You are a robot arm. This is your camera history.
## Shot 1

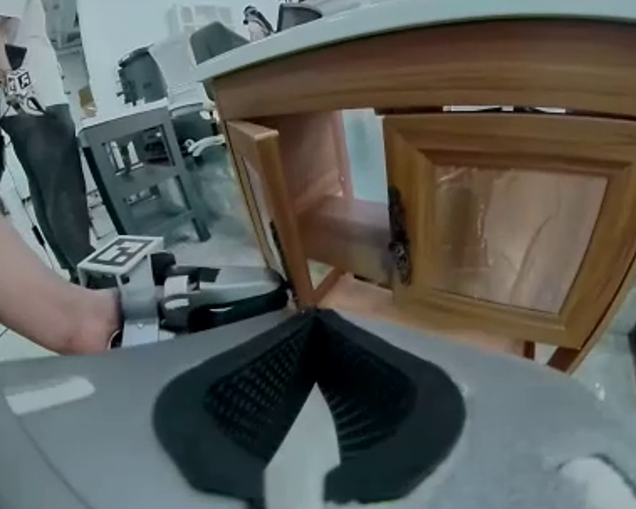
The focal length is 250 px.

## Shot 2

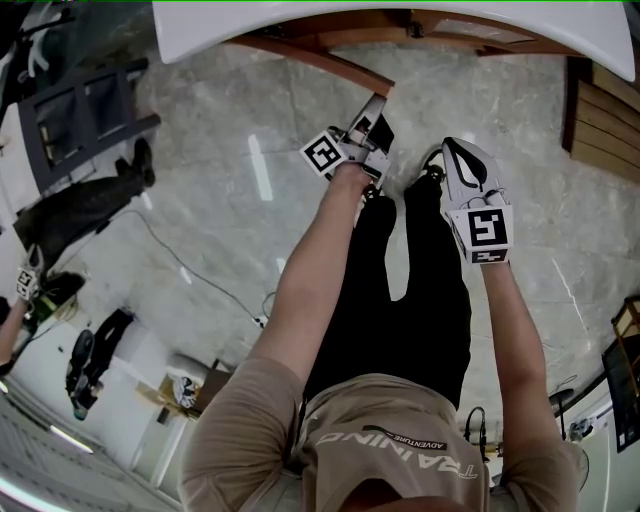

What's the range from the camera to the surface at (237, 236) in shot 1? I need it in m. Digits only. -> 1.343
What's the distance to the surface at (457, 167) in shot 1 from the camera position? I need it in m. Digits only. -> 0.216
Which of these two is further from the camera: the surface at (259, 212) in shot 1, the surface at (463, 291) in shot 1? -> surface at (259, 212) in shot 1
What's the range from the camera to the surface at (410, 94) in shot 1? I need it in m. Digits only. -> 0.194
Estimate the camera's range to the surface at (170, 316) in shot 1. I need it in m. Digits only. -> 0.210
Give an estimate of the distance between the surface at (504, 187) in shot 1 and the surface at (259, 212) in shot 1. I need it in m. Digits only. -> 0.376
